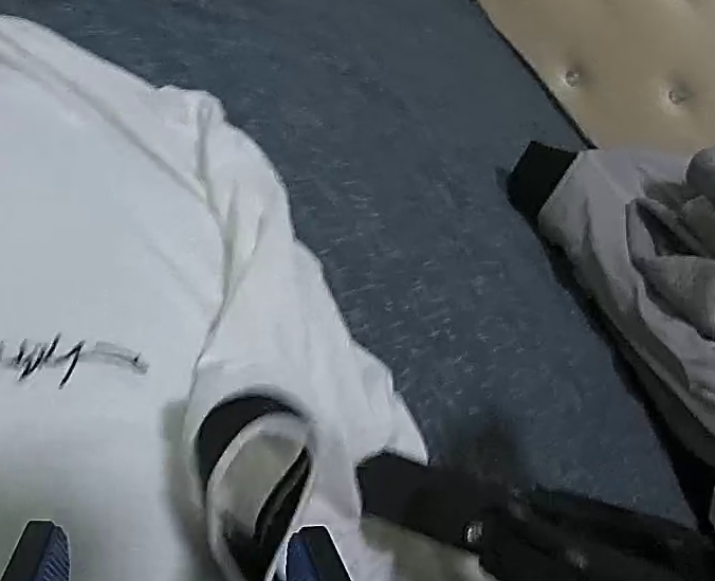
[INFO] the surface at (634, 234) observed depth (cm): 46.7
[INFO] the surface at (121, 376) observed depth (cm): 16.2
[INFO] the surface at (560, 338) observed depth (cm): 42.8
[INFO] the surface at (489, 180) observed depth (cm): 49.9
